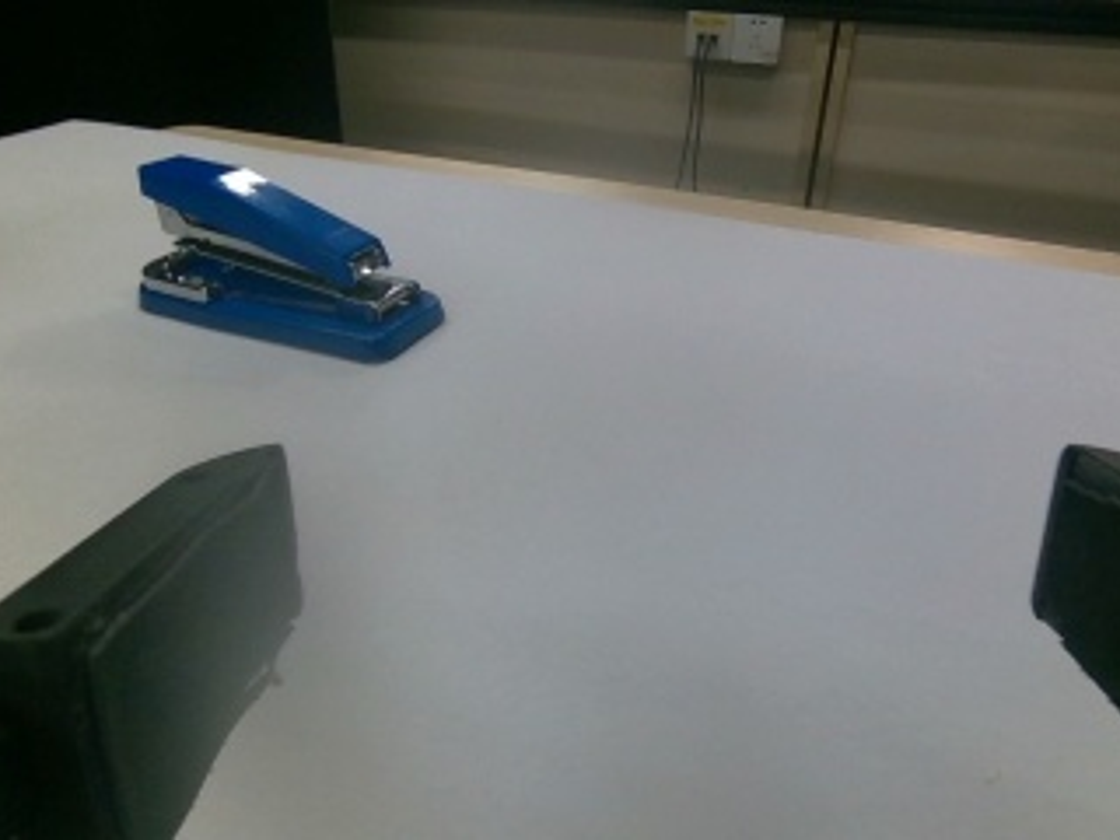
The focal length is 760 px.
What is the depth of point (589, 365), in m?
0.293
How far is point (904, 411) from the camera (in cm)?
26.6
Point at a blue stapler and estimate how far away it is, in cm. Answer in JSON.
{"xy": [271, 271], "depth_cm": 30.8}
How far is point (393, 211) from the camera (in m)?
0.437
